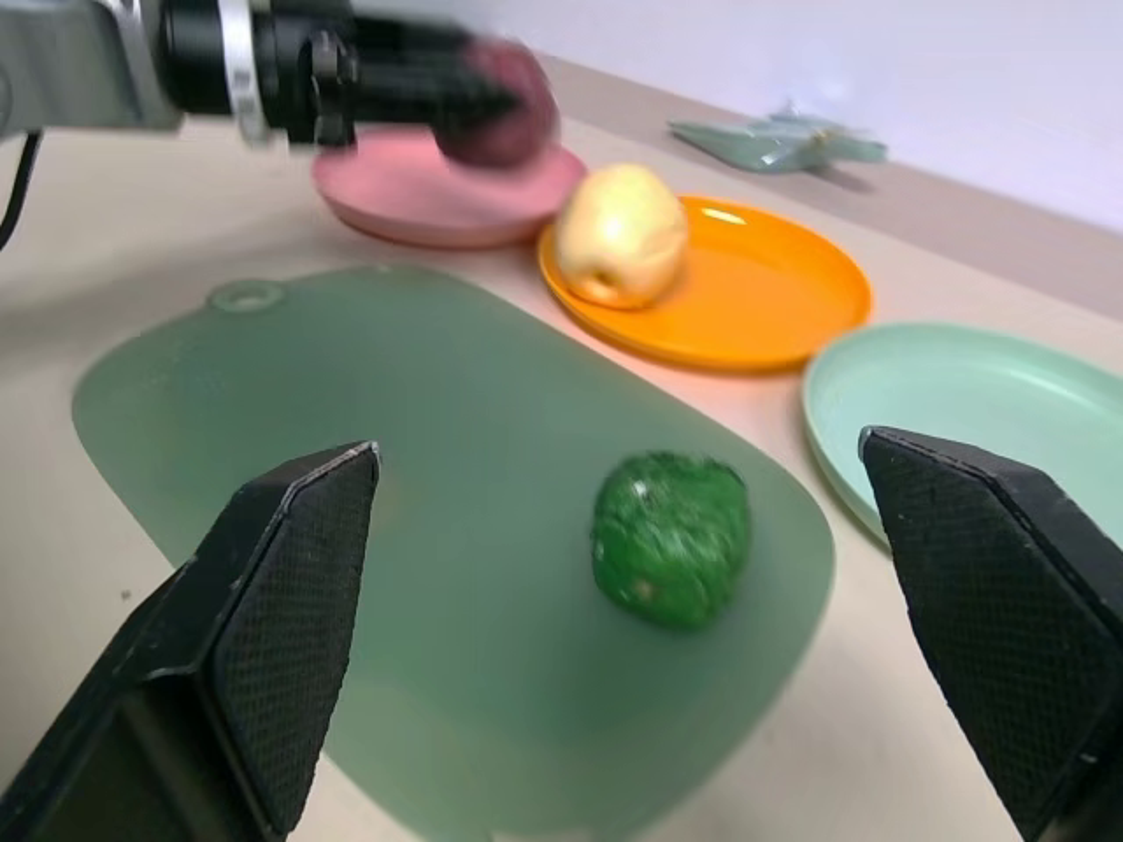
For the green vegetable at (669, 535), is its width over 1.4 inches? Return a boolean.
true
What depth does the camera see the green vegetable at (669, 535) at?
The z-distance from the camera to the green vegetable at (669, 535) is 209 millimeters.
